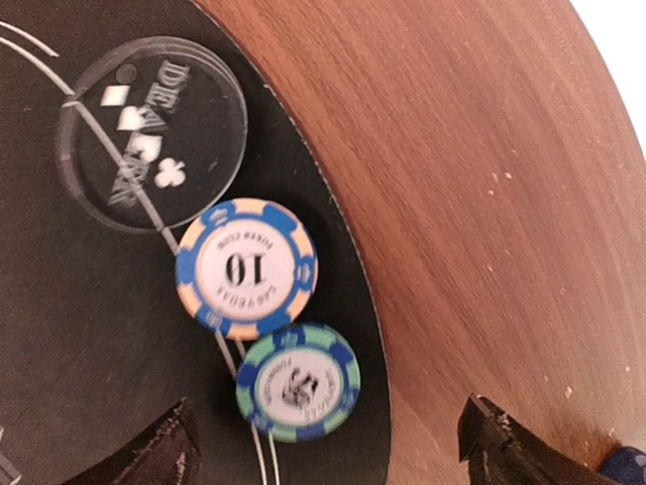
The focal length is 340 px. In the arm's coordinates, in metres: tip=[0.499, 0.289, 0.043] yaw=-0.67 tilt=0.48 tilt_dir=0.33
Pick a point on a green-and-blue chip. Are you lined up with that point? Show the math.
Green-and-blue chip: pixel (298, 382)
Spot straight below the gripper: (324, 408)
Error right in the picture: about -0.008 m
Error up in the picture: about 0.010 m
Picture right, in the arm's axes = (cos(yaw), sin(yaw)) = (cos(-0.67), sin(-0.67)) = (0.784, -0.621)
Picture up, in the arm's axes = (-sin(yaw), cos(yaw)) = (0.621, 0.784)
Move = error right * picture right + error up * picture up = -0.008 * (0.784, -0.621) + 0.010 * (0.621, 0.784) = (0.000, 0.013) m
Goal = tip + move = (0.499, 0.289) + (0.000, 0.013) = (0.499, 0.302) m
Length of the move = sqrt(0.000^2 + 0.013^2) = 0.013 m
Lined up (within 0.02 m)? 0.013 < 0.02, so yes
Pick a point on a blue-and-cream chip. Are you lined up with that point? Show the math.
Blue-and-cream chip: pixel (246, 268)
Spot straight below the gripper: (324, 408)
Error right in the picture: about -0.022 m
Error up in the picture: about 0.047 m
Picture right, in the arm's axes = (cos(yaw), sin(yaw)) = (cos(-0.67), sin(-0.67)) = (0.784, -0.621)
Picture up, in the arm's axes = (-sin(yaw), cos(yaw)) = (0.621, 0.784)
Move = error right * picture right + error up * picture up = -0.022 * (0.784, -0.621) + 0.047 * (0.621, 0.784) = (0.012, 0.051) m
Goal = tip + move = (0.499, 0.289) + (0.012, 0.051) = (0.511, 0.340) m
Length of the move = sqrt(0.012^2 + 0.051^2) = 0.052 m
Lined up (within 0.02 m)? 0.052 >= 0.02, so no
